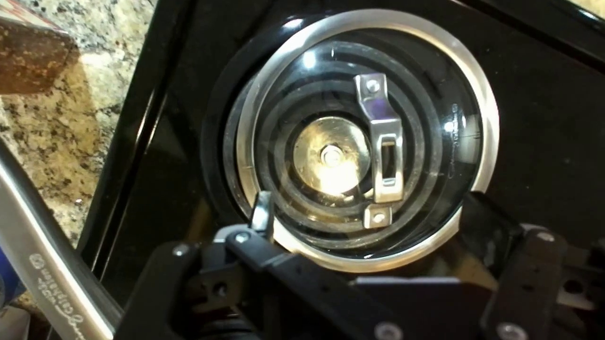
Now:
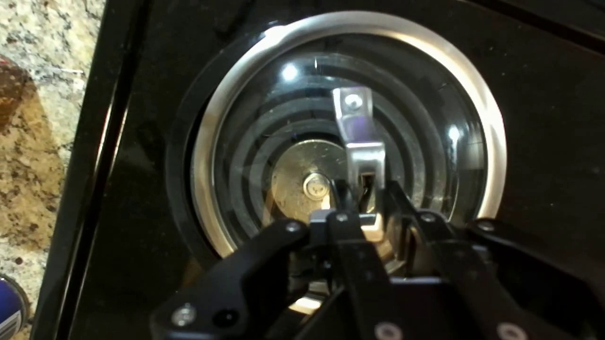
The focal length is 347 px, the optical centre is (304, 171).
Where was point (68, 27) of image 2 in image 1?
[114, 2]
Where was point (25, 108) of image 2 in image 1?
[69, 73]
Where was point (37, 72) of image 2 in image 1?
[82, 41]
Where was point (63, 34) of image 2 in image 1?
[109, 8]
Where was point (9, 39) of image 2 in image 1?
[59, 9]
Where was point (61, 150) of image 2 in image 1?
[98, 113]
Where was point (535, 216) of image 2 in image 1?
[513, 197]
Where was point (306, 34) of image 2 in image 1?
[335, 25]
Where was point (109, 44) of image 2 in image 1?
[163, 20]
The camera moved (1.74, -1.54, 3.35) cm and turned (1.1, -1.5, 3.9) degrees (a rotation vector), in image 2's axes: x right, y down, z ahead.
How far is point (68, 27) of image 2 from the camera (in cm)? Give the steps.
Match in image 1: (114, 2)
Lens distortion: small
Without the rotation = (114, 2) rotated by (-1.1, 1.5, -3.9) degrees = (117, 25)
Shift in x = 117 - 68 = 49 px
Pixels from centre = 117 - 304 = -187 px
Depth = (focal length · move right - pixels from centre · move ahead) / shift = (347 · 1.74 - (-187) · 3.35) / 49 = (603.78 - (-626.45)) / 49 = 1230.23 / 49 = 25.1 cm
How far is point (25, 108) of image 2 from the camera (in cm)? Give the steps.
Match in image 1: (69, 73)
Lens distortion: small
Without the rotation = (69, 73) rotated by (-1.1, 1.5, -3.9) degrees = (77, 97)
Shift in x = 77 - 25 = 52 px
Pixels from centre = 77 - 304 = -227 px
Depth = (focal length · move right - pixels from centre · move ahead) / shift = (347 · 1.74 - (-227) · 3.35) / 52 = (603.78 - (-760.45)) / 52 = 1364.23 / 52 = 26.2 cm
